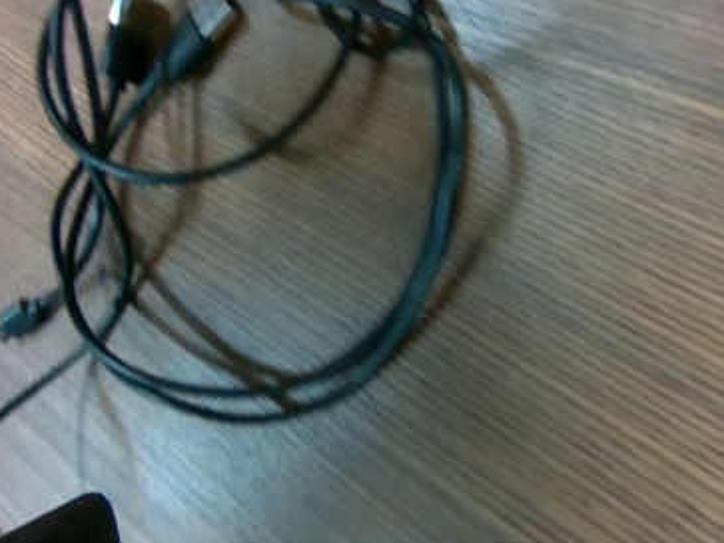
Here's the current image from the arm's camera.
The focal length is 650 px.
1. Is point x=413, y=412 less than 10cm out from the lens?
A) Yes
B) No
B)
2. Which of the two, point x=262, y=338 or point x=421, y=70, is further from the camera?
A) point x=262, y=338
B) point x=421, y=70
A)
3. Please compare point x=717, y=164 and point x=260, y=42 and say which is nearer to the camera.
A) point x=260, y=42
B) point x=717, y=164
B)
